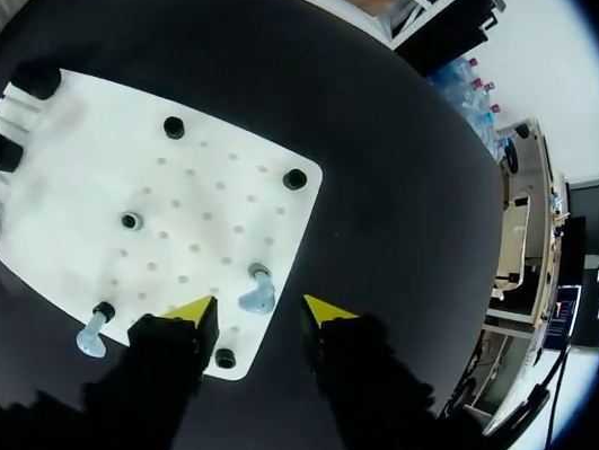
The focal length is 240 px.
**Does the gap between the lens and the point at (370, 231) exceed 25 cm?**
no

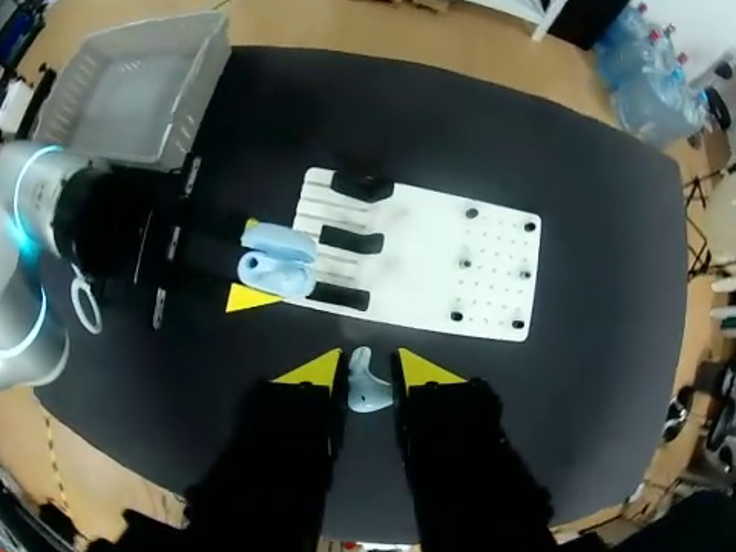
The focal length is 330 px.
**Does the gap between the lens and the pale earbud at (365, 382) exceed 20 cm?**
no

